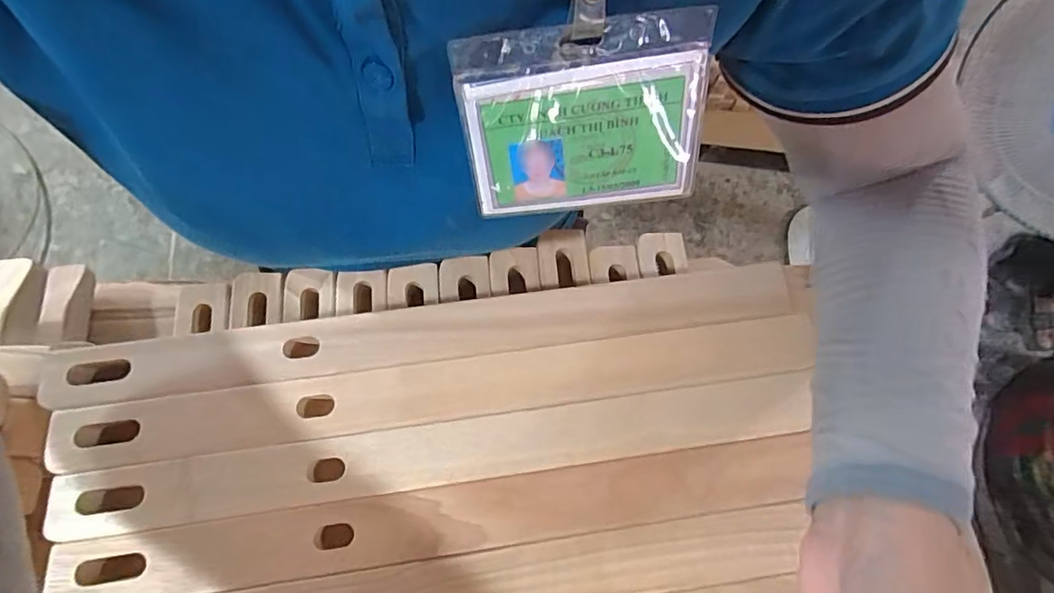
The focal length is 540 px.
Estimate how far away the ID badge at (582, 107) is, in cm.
22.7
